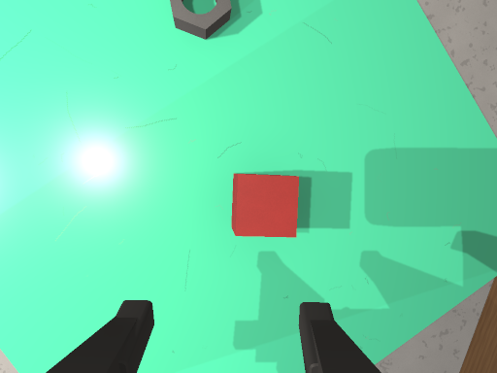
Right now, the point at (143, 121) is 7.1 inches from the gripper tips.
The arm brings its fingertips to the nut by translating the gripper 1.1 inches left, 3.7 inches up and 6.6 inches forward.
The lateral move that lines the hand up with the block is 0.6 inches right.
